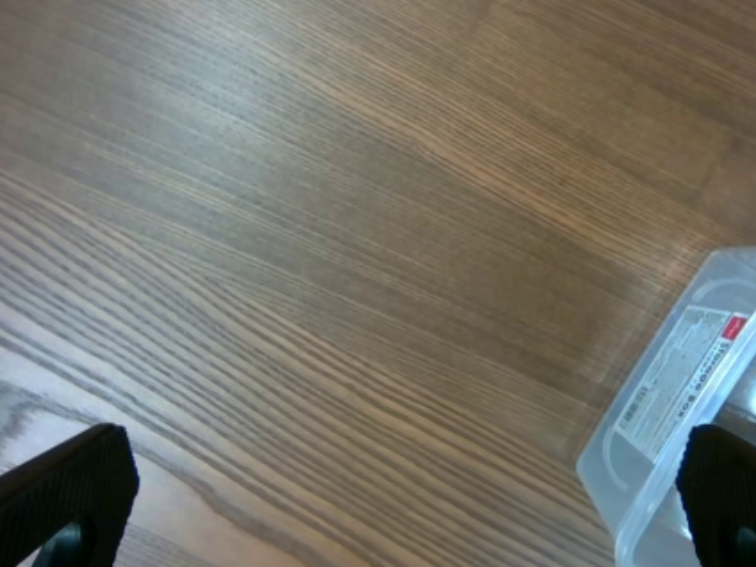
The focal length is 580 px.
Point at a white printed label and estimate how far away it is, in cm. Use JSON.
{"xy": [706, 328], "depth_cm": 28.6}
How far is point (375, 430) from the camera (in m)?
0.342
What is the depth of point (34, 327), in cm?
33.5
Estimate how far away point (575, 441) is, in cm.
34.6
